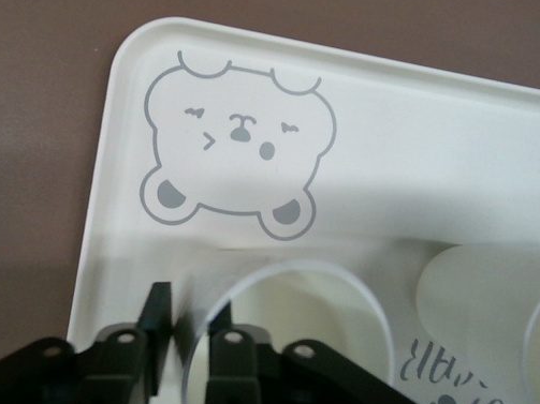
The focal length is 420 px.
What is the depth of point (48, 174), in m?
0.212
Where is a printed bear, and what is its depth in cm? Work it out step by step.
Pixel: (241, 141)
Opposite edges: (154, 134), (318, 164)
Size in the image = √((318 - 154)² + (164 - 134)²) = 167 px
Actual size ≈ 8.9 cm
Distance from the camera = focal length · actual size / size in the image = 420 · 8.9 / 167 = 22.4 cm
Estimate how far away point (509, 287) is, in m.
0.172
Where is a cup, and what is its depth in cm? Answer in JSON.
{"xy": [486, 297], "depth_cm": 17.9}
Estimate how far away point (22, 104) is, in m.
0.211
